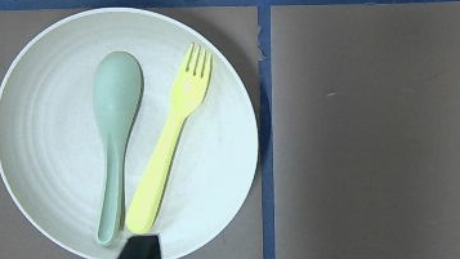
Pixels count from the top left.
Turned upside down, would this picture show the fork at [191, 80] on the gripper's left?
No.
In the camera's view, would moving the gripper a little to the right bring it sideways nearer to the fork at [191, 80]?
No.
